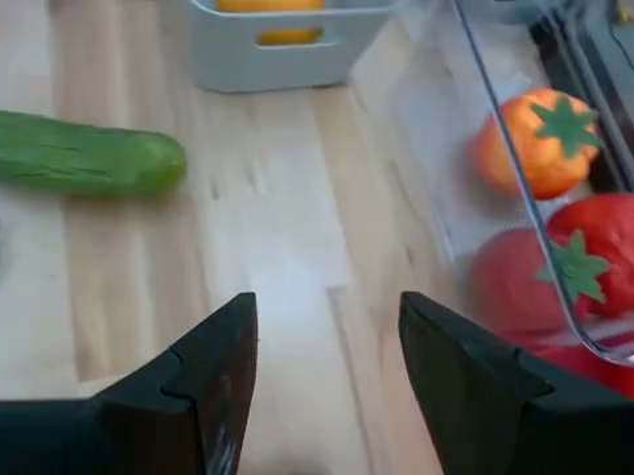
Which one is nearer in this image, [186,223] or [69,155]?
[69,155]

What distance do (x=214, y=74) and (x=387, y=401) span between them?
0.239m

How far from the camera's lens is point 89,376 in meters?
0.230

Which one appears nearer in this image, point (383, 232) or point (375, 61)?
point (383, 232)

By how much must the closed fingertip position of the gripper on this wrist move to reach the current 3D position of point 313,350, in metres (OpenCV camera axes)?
(-0.005, 0.052, 0.160)

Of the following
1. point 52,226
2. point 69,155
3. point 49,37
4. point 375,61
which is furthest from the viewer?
point 375,61

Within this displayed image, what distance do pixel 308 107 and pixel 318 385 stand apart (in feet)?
0.642

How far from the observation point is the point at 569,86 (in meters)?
0.382

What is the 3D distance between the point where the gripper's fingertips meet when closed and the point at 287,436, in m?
0.172

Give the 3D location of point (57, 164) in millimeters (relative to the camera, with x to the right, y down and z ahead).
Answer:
(-141, -40, 223)

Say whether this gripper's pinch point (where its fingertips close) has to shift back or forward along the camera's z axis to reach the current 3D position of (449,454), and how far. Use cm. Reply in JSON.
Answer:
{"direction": "back", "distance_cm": 2.7}

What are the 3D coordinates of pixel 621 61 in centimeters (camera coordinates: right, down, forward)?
(23.4, -13.6, 34.6)

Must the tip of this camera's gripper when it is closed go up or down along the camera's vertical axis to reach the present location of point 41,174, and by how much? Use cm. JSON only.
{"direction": "up", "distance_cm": 5.3}

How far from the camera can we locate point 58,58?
27.8 cm

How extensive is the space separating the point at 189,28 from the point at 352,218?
159 millimetres

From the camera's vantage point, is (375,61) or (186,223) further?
(375,61)

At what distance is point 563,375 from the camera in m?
0.068

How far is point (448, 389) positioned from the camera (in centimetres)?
8.1

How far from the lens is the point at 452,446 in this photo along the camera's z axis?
8.1 centimetres

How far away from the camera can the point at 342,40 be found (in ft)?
0.918

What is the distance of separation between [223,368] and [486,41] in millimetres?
410

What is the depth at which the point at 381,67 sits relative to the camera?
0.351 metres

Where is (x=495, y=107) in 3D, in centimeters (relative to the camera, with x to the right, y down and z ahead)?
(9.3, -6.8, 23.1)

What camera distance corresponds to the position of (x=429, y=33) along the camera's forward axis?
376mm

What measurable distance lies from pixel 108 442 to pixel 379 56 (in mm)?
365

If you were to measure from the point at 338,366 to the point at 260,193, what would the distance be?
0.123 m

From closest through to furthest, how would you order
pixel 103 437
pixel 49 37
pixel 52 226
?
pixel 103 437, pixel 52 226, pixel 49 37
